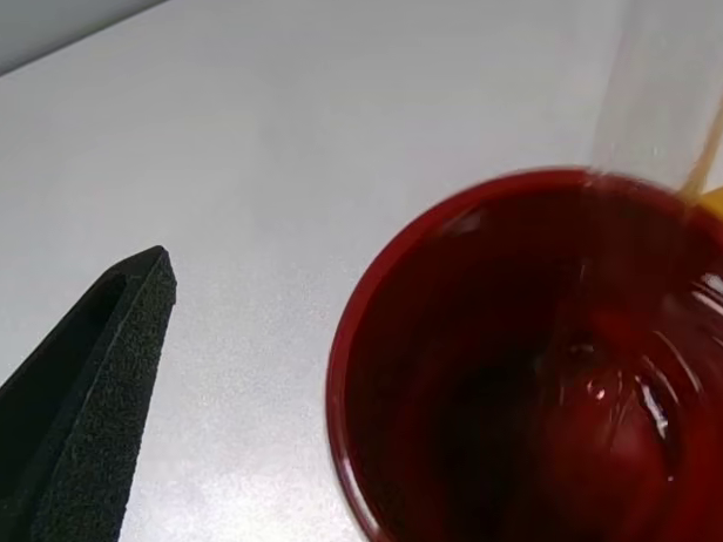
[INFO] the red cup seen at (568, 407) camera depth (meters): 0.18
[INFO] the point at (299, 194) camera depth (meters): 0.26
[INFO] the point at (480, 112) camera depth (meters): 0.25
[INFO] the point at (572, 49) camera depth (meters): 0.25
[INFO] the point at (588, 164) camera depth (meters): 0.23
